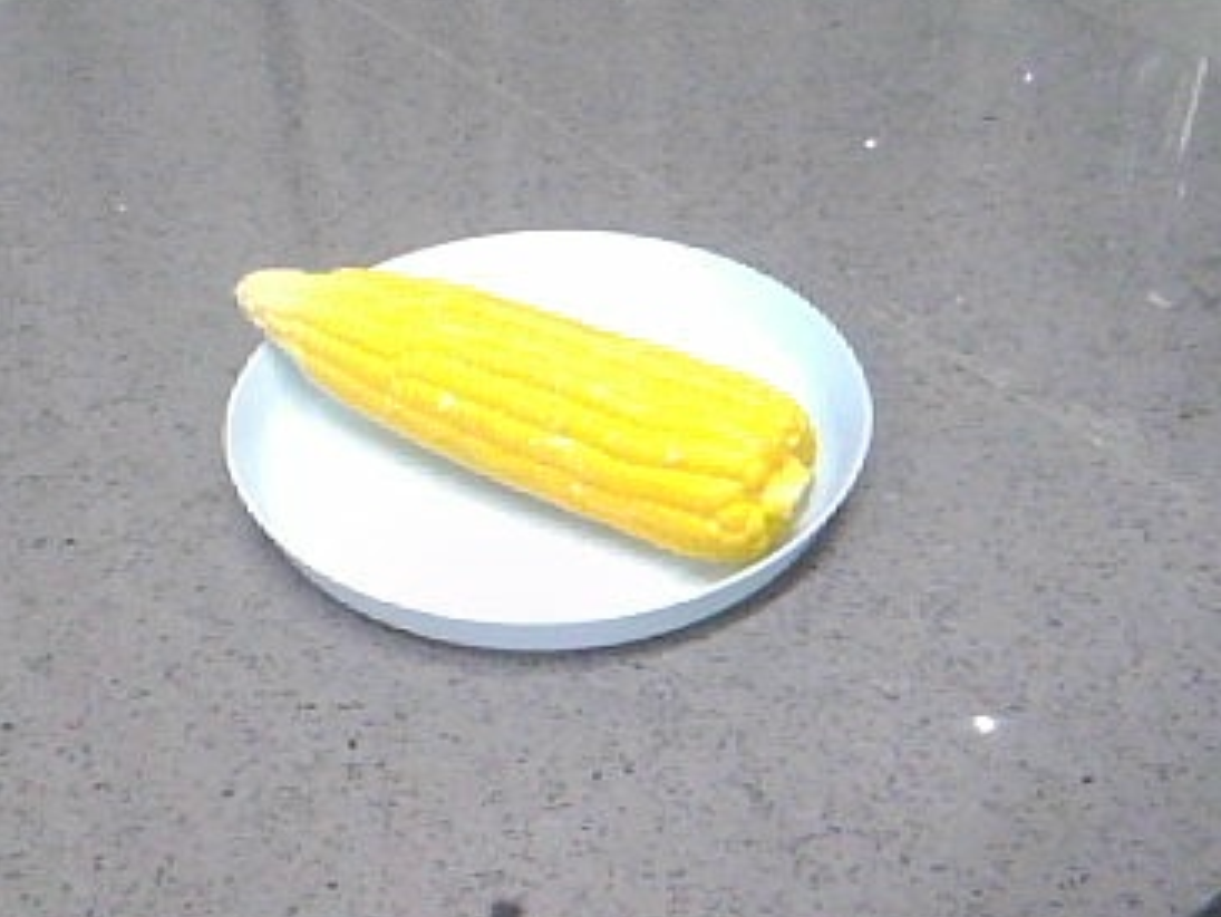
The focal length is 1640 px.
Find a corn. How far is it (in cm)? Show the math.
Position in the image: (670, 446)
Opposite edges: (491, 477), (548, 312)
Size in pixels = √((548 − 491)² + (477 − 312)²) = 175 px
Physical size ≈ 4.7 cm
Distance = focal length × physical size ÷ size in pixels = 1640 × 4.7 ÷ 175 = 44.0 cm
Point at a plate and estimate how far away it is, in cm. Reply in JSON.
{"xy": [456, 560], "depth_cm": 44.8}
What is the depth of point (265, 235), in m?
0.580
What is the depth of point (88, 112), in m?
0.651
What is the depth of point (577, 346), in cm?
43.6
